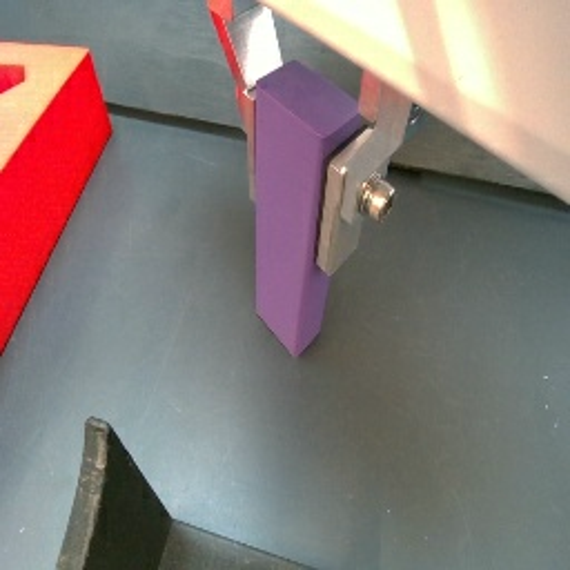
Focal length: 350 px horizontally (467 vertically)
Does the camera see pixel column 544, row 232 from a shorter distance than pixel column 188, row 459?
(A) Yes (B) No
(B) No
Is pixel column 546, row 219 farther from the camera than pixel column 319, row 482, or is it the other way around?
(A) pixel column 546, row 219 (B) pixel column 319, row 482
(A) pixel column 546, row 219
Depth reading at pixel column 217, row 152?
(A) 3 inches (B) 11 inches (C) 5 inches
(B) 11 inches
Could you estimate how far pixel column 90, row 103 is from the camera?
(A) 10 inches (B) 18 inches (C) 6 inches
(A) 10 inches
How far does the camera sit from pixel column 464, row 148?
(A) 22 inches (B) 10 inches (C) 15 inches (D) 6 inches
(B) 10 inches
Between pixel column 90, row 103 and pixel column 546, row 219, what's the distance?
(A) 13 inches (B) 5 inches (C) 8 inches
(A) 13 inches
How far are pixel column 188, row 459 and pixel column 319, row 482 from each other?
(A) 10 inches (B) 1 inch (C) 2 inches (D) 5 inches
(C) 2 inches
